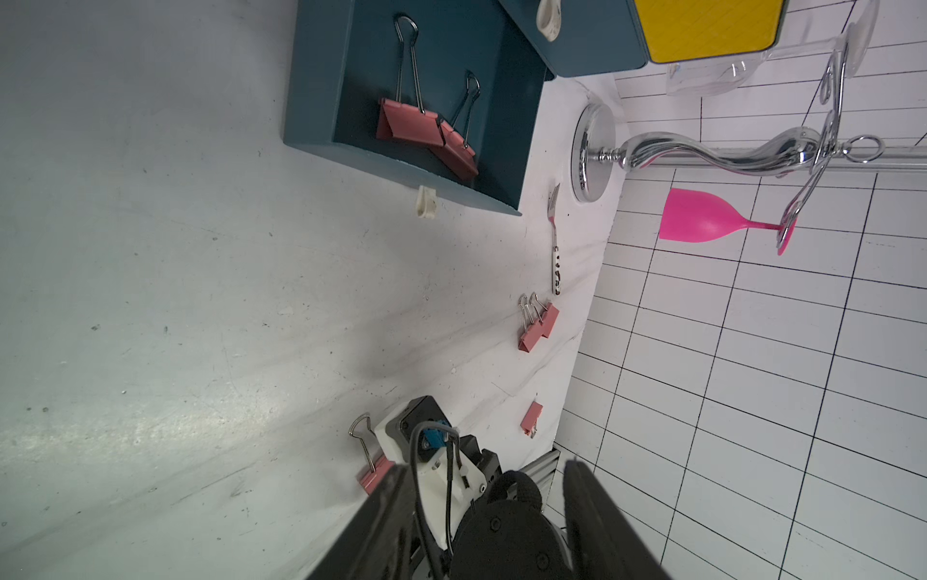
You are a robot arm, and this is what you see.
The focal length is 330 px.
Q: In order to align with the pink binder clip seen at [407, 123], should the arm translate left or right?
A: Left.
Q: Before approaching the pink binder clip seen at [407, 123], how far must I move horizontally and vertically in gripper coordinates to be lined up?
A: Left 53 millimeters and up 83 millimeters.
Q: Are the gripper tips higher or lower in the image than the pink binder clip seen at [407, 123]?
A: Lower.
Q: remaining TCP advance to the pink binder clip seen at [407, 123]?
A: About 209 millimeters.
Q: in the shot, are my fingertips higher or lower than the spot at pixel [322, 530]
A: Higher.
